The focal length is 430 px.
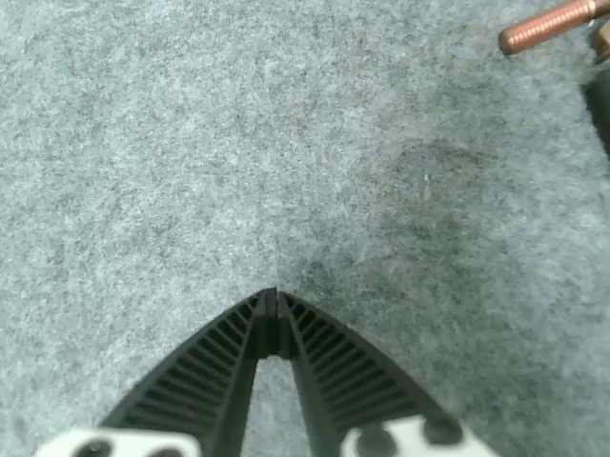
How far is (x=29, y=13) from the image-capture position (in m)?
0.196

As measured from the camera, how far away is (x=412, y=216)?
15.1cm

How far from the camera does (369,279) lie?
149 mm

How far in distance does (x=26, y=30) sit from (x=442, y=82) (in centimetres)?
18.4

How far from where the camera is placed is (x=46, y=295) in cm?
16.5

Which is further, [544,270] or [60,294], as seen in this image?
[60,294]

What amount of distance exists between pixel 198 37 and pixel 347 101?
7.0cm

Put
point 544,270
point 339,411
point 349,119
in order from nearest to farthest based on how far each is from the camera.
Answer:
point 339,411
point 544,270
point 349,119

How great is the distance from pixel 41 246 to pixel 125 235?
0.115 feet

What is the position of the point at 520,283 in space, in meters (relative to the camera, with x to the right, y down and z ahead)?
(0.071, 0.018, 0.142)

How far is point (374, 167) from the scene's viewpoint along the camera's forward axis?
0.516 ft

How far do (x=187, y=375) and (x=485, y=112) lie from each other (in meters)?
0.133

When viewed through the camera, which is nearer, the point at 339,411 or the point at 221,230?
the point at 339,411

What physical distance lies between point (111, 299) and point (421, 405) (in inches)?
4.89

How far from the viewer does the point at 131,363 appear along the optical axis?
154mm

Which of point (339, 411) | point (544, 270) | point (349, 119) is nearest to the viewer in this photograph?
point (339, 411)

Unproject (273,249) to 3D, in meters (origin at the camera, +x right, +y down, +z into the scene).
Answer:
(-0.011, 0.008, 0.156)

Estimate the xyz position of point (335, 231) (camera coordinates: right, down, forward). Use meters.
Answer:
(0.011, 0.001, 0.154)

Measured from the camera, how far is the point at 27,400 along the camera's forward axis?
0.516 ft

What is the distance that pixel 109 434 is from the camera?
70 millimetres

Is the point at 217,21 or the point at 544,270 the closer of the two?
the point at 544,270

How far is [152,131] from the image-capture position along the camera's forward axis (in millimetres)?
173

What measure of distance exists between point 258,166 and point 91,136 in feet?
0.237
